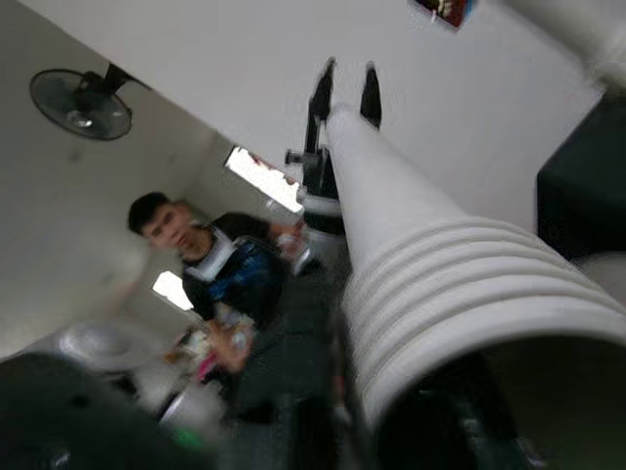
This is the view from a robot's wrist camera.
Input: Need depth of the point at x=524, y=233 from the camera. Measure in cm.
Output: Estimated at 8.8 cm.
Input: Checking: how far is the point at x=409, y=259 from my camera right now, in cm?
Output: Approximately 8.3 cm.
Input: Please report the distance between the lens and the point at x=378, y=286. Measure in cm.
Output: About 8.2 cm from the camera.
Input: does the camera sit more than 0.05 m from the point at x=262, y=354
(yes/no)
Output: Yes.
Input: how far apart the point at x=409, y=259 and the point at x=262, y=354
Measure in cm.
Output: It comes to 3.5 cm.
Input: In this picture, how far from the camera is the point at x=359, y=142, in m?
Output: Depth: 0.197 m.
